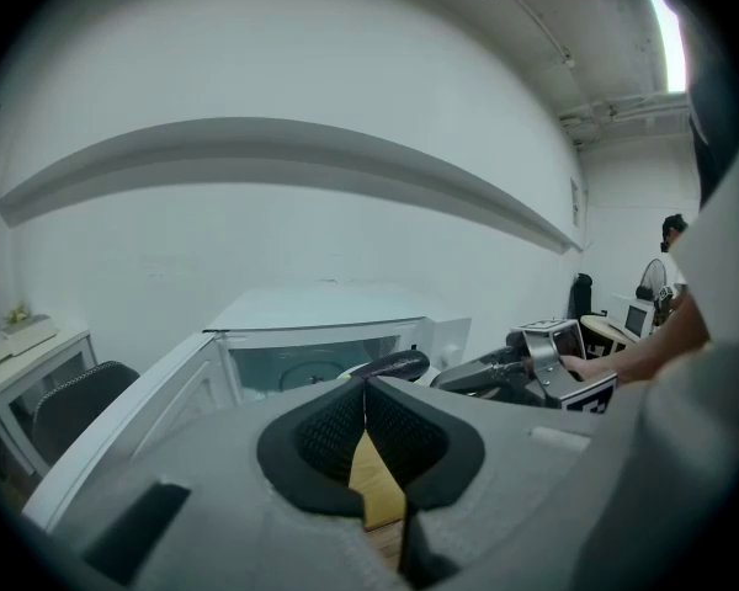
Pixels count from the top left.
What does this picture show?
A gripper's dark textured fingers are in front of an open white microwave in a white-walled room, with another gripper device held by a person on the right.
How much depth separates the spot at pixel (450, 340) from the spot at pixel (361, 281)? [centimeters]
~40.8 cm
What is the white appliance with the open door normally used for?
It looks like a microwave, which is normally used for heating food.
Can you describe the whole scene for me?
A wide-angle camera looks over a grey gripper with black textured fingertips toward an open white appliance that looks like a microwave, with a dark, glossy, elongated object in front of it. On the right, someone's arm reaches to a second gripper device, and another person is at a table in the background. The room has plain white walls with a long ledge, a bright ceiling light, and a dark chair beside a white cabinet on the left.
Need the farther of the eggplant near (391, 368) and the microwave near (320, 314) from the camera.
The microwave
